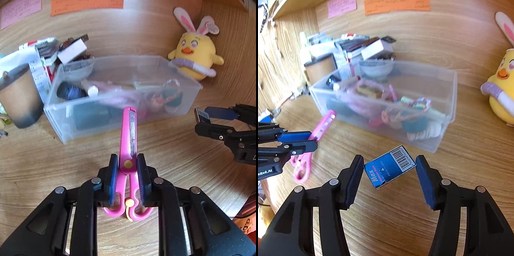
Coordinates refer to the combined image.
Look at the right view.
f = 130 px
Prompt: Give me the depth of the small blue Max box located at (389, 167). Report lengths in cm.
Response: Roughly 11.7 cm.

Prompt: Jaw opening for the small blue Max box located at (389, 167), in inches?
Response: I'd put it at 1.1 in.

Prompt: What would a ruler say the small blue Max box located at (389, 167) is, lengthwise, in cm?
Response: About 4.7 cm.

